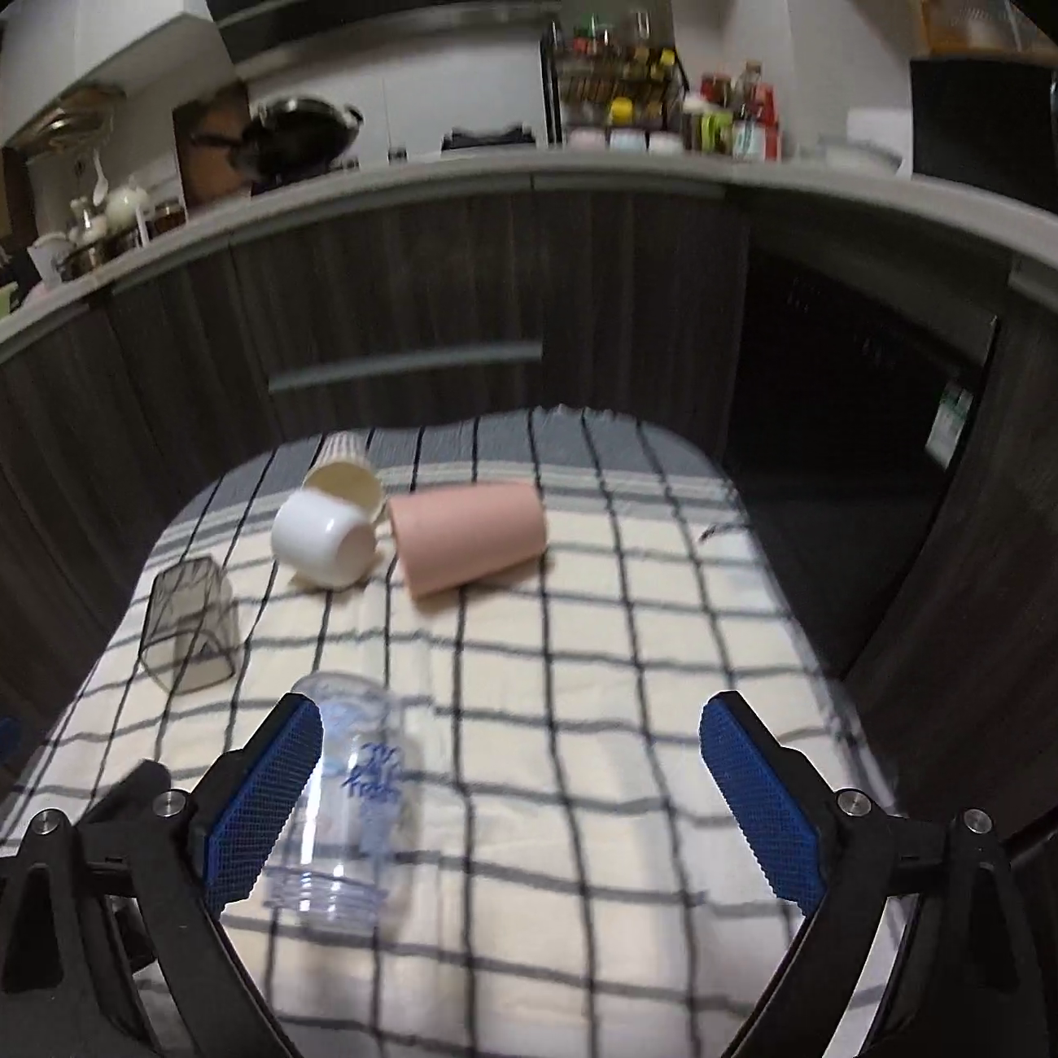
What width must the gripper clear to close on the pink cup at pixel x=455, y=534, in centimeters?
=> 6.5
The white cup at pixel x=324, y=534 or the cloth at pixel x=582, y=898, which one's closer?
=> cloth
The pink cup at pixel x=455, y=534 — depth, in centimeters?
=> 32.9
